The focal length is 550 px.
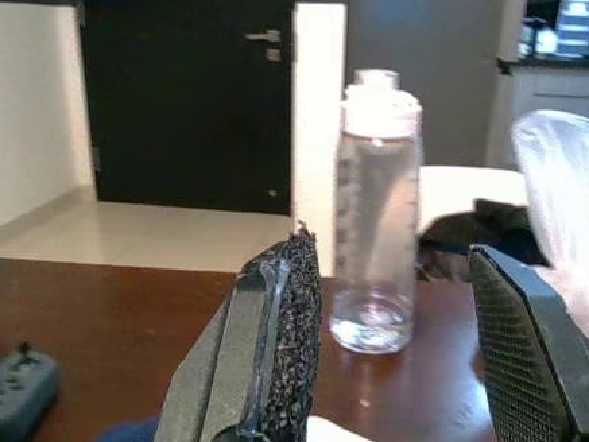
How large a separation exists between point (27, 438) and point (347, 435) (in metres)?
0.282

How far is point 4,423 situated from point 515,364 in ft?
1.305

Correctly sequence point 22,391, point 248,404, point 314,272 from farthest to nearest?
point 22,391 → point 314,272 → point 248,404

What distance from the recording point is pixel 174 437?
72 millimetres

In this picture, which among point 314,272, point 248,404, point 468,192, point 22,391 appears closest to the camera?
point 248,404

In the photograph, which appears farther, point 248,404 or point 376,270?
point 376,270

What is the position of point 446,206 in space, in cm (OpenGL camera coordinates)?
(25.4, 2.4, -89.8)

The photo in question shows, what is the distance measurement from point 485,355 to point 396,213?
375mm

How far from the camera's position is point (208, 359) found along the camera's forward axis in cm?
7.8

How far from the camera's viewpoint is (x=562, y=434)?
70 mm

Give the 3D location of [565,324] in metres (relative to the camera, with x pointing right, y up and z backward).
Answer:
(0.041, -0.015, -0.080)

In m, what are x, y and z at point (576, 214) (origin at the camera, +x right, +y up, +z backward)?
(0.255, 0.005, -0.482)

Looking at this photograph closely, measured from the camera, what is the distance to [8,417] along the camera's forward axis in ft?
1.291

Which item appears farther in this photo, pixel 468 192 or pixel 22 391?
pixel 468 192

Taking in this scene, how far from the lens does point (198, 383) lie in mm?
76

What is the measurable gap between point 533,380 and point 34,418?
0.423 metres

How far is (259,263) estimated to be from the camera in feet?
0.306

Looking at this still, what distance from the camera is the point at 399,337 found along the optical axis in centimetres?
52.0

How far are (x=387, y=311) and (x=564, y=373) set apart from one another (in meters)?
0.438

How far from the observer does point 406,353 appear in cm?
51.6

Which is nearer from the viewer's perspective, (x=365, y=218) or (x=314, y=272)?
(x=314, y=272)

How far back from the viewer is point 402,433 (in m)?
0.418

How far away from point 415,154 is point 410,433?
0.221m
